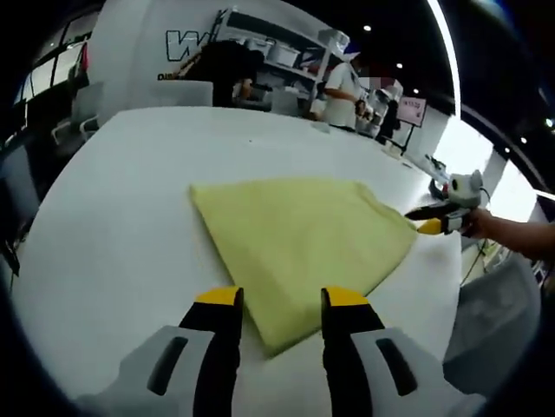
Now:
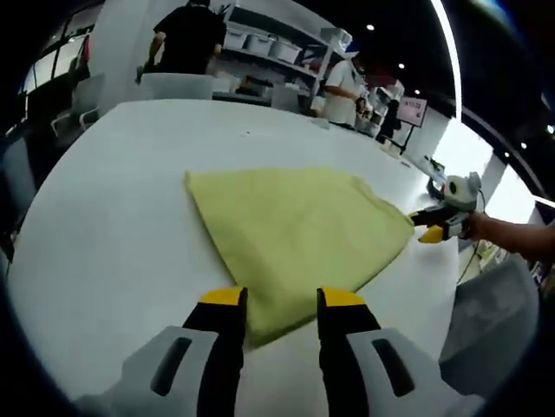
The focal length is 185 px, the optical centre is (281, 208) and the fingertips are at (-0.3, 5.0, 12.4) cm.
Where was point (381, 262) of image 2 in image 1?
[384, 270]
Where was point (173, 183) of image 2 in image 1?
[177, 196]
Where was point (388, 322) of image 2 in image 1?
[391, 322]
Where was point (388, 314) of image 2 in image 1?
[392, 317]
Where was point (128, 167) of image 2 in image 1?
[131, 182]
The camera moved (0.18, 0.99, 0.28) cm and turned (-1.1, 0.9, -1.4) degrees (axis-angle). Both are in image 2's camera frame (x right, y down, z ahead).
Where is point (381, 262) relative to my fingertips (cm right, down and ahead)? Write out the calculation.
Same point in image 1: (384, 270)
Lens distortion: too large to triangulate
Estimated depth ≈ 20.8 cm
Right of the camera ≈ 13.0 cm
Down from the camera ≈ 7.1 cm
Offset = (right, down, depth) − fingertips = (13.0, 7.1, 20.8) − (-0.3, 5.0, 12.4) = (13.3, 2.1, 8.4) cm
If I closed now, would that point be between the fingertips? no
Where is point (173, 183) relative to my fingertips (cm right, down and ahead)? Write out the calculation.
Same point in image 1: (177, 196)
Lens distortion: too large to triangulate
Estimated depth ≈ 20.9 cm
Right of the camera ≈ -14.2 cm
Down from the camera ≈ -3.2 cm
Offset = (right, down, depth) − fingertips = (-14.2, -3.2, 20.9) − (-0.3, 5.0, 12.4) = (-13.9, -8.2, 8.5) cm
If I closed now, would that point be between the fingertips? no
